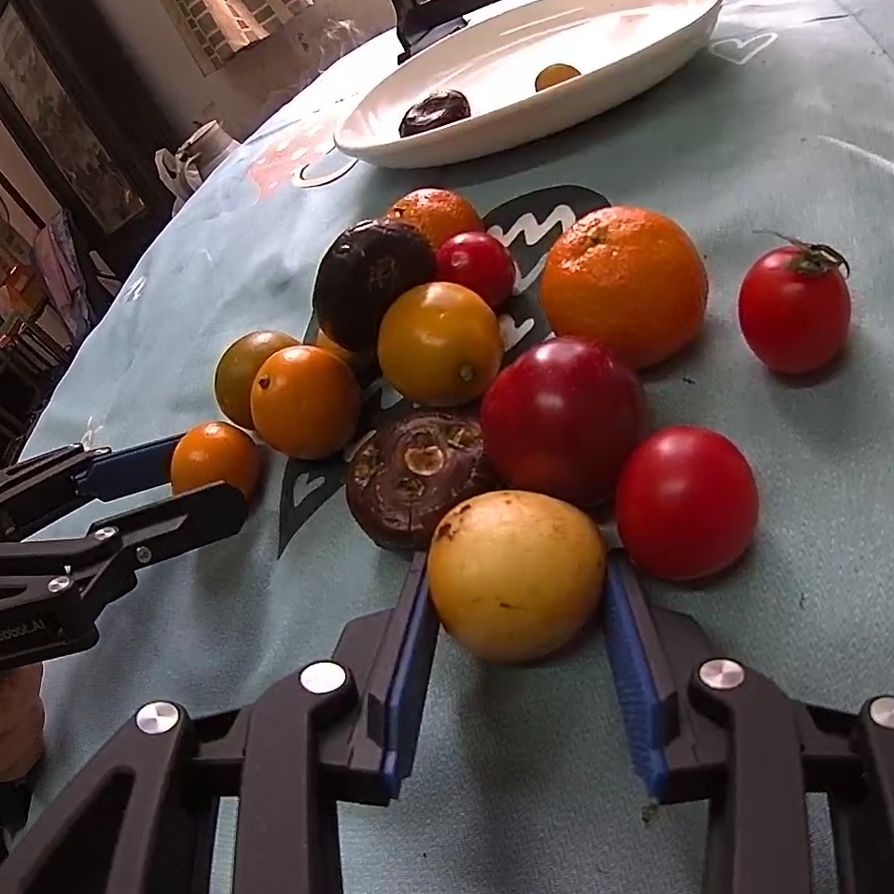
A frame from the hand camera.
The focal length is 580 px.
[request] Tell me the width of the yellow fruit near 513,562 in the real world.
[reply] 3.4 cm
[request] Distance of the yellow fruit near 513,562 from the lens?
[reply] 10.3 cm
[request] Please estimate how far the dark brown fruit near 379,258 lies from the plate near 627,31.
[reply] 28.5 cm
